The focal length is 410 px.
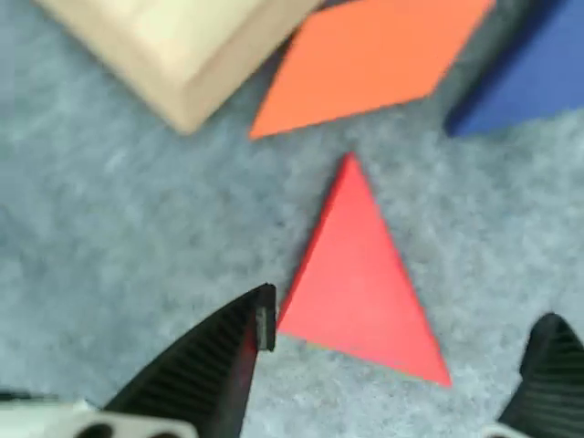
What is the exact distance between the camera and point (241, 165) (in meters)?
0.127

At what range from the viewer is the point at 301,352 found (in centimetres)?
16.0

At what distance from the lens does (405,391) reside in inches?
6.56

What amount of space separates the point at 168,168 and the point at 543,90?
106mm

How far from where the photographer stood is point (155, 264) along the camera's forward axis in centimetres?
14.6

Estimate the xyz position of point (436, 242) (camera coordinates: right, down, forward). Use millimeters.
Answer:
(44, 7, 133)

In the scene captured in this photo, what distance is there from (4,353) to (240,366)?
137mm

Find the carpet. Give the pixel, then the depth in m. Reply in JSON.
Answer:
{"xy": [109, 228], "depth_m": 0.140}

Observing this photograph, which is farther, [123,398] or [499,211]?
[499,211]

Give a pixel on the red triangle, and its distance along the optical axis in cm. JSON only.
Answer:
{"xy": [365, 273], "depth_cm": 13.5}

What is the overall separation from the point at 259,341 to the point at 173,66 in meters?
0.076

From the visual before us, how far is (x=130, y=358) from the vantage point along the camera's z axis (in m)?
0.168

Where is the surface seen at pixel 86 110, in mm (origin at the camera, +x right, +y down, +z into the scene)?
(-64, -32, 122)

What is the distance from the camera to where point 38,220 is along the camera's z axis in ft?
0.462

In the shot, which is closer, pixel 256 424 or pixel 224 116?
pixel 224 116

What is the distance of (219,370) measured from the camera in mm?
90

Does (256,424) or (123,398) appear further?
(256,424)

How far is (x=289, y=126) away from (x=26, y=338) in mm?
142

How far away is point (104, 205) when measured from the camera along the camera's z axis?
0.136 metres
